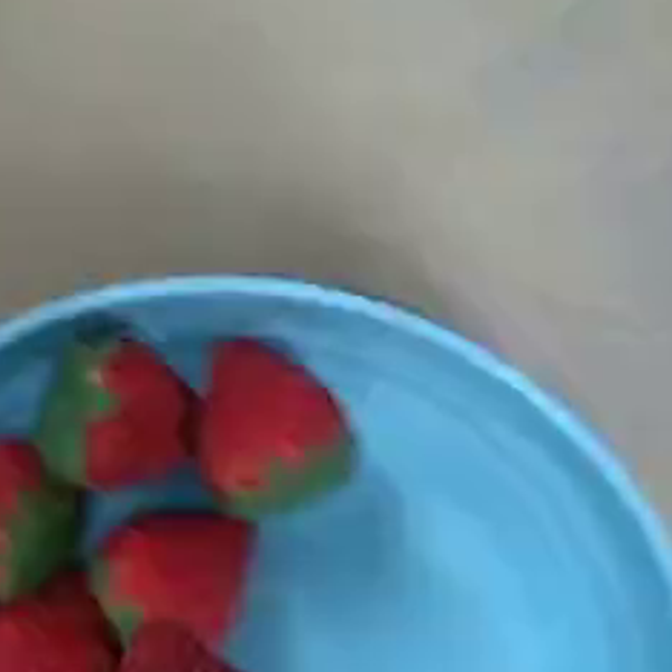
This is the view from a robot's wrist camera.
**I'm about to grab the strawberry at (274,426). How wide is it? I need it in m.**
roughly 0.028m

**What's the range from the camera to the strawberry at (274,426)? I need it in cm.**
Somewhere near 21.1cm.

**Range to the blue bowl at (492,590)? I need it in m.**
Looks like 0.239m.

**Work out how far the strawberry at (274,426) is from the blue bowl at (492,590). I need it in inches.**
About 2.6in apart.

